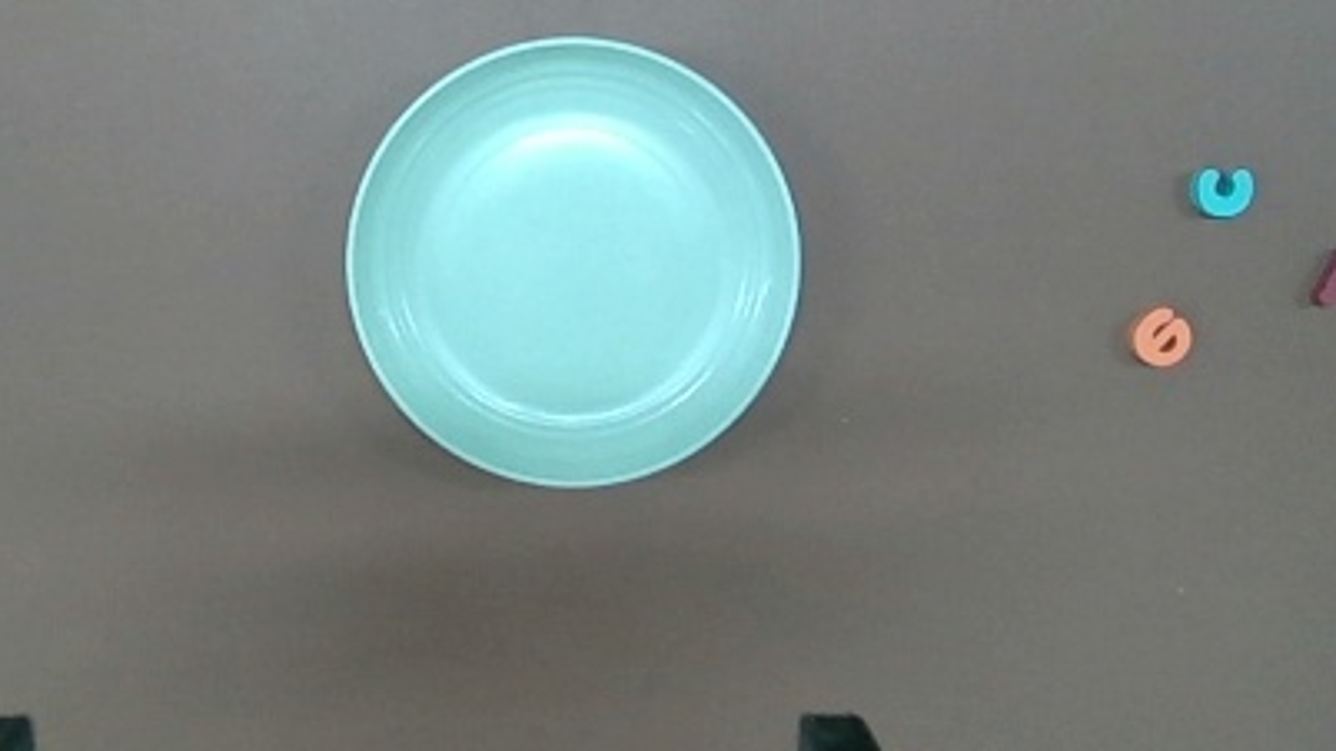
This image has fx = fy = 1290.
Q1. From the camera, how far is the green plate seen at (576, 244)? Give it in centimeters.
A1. 57.7 cm.

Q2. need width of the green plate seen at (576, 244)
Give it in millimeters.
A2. Approximately 196 mm.

